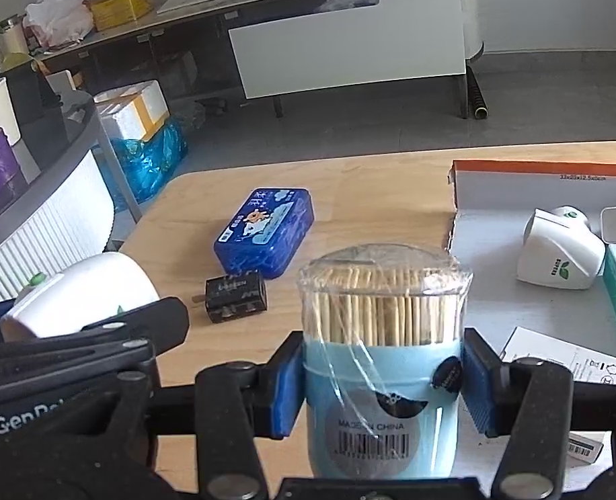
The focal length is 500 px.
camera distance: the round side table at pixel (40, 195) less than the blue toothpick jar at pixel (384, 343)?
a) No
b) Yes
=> a
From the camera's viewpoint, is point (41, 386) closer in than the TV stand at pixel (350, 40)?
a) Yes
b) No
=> a
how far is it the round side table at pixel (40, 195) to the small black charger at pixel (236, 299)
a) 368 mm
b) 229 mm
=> a
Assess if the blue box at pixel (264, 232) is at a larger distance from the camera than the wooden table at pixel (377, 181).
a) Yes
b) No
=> b
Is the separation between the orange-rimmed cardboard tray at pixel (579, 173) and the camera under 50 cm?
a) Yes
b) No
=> a
